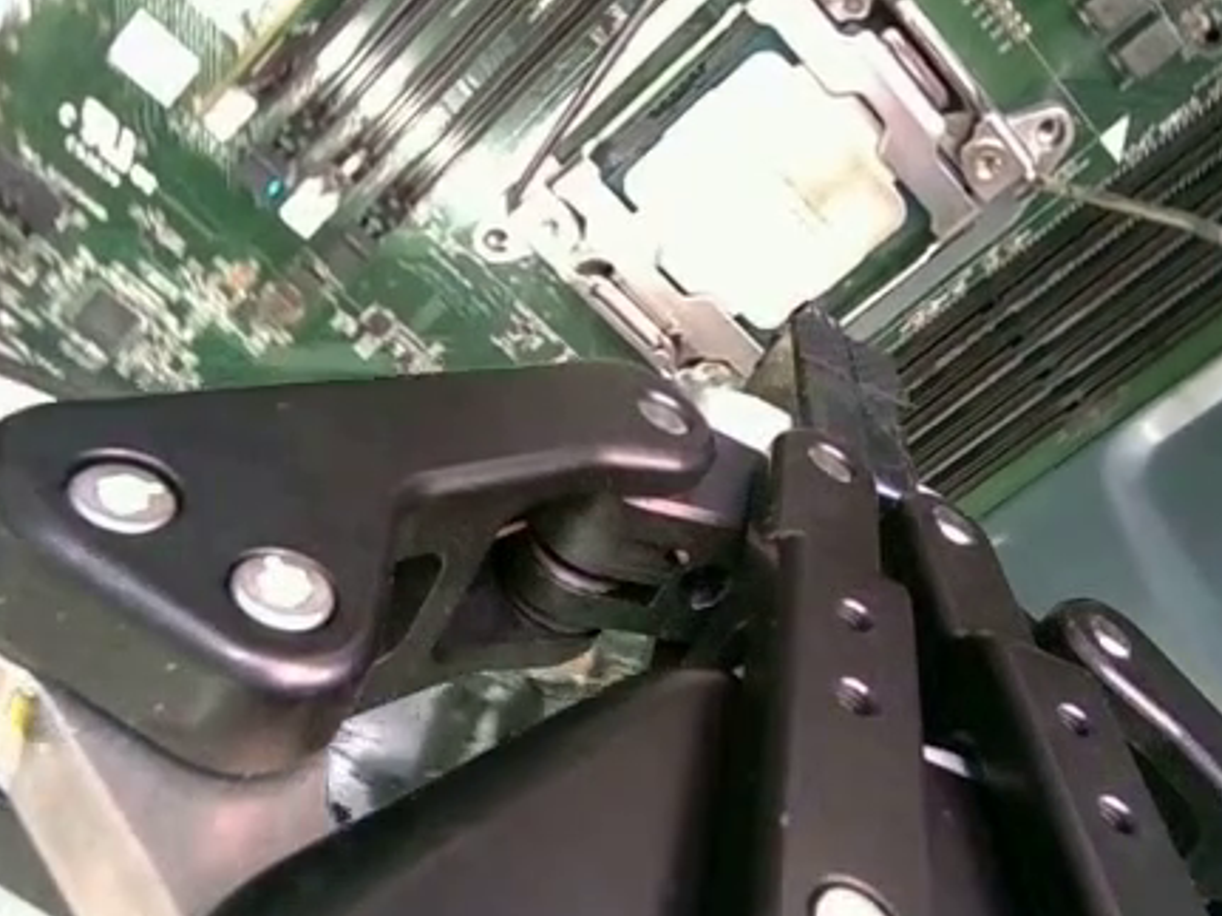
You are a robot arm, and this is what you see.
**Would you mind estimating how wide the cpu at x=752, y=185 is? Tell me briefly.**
That'd be about 47 millimetres.

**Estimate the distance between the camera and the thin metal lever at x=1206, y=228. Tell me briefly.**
The depth is 217 millimetres.

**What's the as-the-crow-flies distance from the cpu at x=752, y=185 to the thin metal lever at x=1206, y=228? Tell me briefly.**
It's about 88 millimetres.

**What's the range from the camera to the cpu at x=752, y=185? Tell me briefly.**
About 210 millimetres from the camera.

